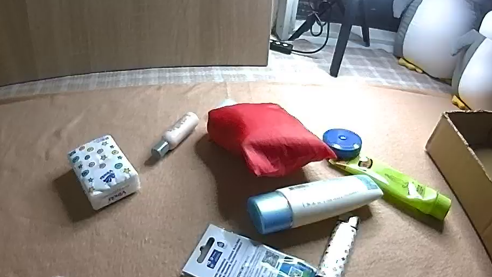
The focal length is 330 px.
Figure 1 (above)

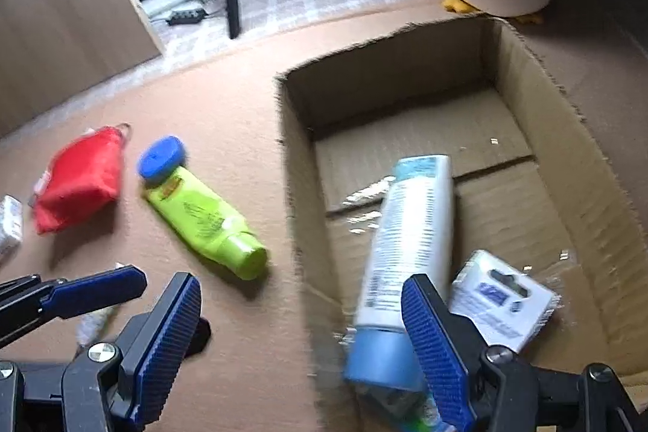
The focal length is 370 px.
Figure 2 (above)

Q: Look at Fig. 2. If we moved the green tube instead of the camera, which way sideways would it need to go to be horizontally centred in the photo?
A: right
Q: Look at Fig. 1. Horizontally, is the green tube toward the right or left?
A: right
